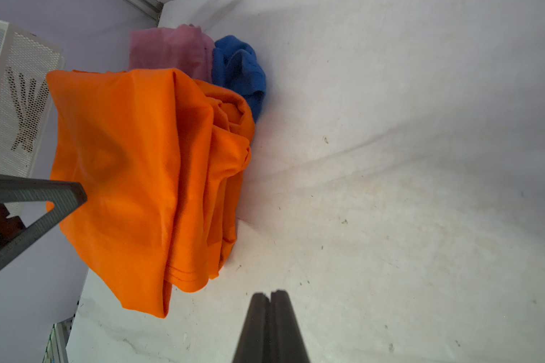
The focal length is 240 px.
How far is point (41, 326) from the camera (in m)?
0.563
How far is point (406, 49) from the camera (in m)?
0.171
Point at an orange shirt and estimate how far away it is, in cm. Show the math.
Position in the image: (155, 132)
Endpoints: (150, 70), (153, 314)
Apparent size = sqrt((153 - 150)**2 + (314 - 70)**2) = 244 px
Physical size ~ 17.4 cm
Depth = focal length * physical size / apparent size = 240 * 17.4 / 244 = 17.1 cm
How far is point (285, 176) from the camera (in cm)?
22.0
